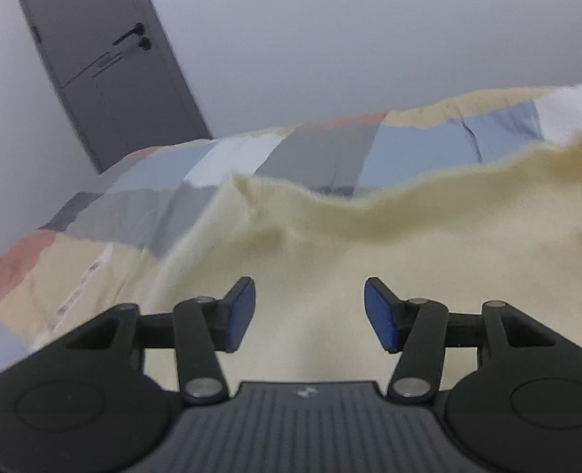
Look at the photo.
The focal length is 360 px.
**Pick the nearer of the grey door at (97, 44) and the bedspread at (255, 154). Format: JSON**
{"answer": "bedspread"}

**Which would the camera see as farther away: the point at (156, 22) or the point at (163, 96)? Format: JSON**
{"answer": "point at (163, 96)"}

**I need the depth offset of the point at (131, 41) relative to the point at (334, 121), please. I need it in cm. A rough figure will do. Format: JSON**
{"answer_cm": 62}

